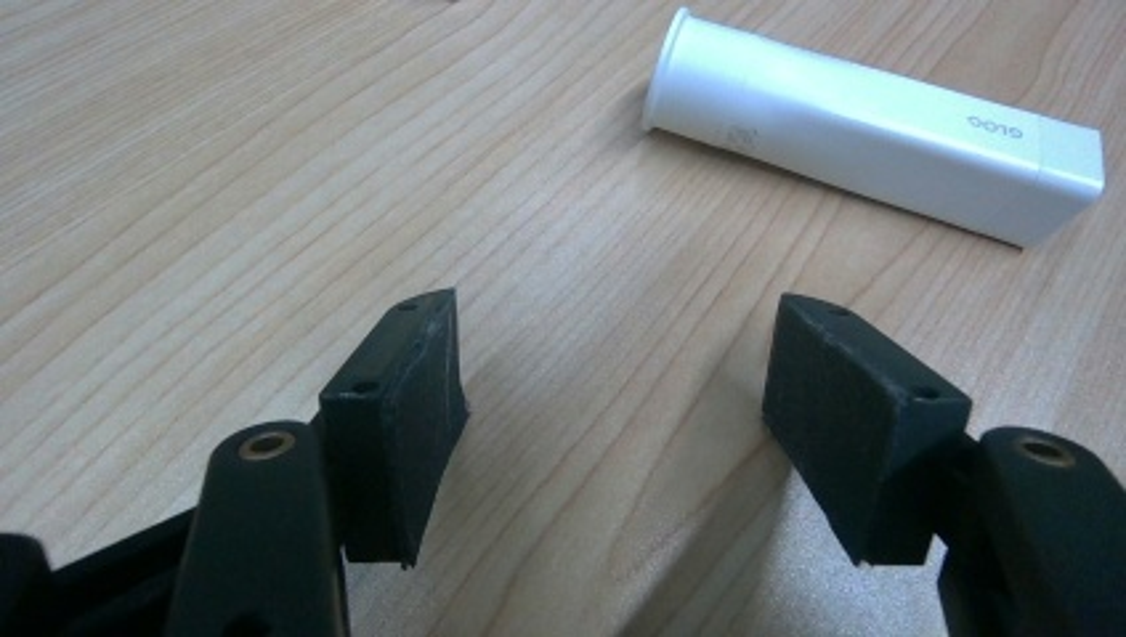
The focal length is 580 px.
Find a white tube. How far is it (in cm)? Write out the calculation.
Pixel: (967, 160)
Edges: (657, 69), (1093, 198)
Size in the image = √((1093 - 657)² + (198 - 69)²) = 455 px
Physical size ≈ 8.8 cm
Depth = focal length × physical size / size in the image = 580 × 8.8 / 455 = 11.2 cm
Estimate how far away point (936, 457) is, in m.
0.066
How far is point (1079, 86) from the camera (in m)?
0.149
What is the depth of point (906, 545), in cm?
7.0
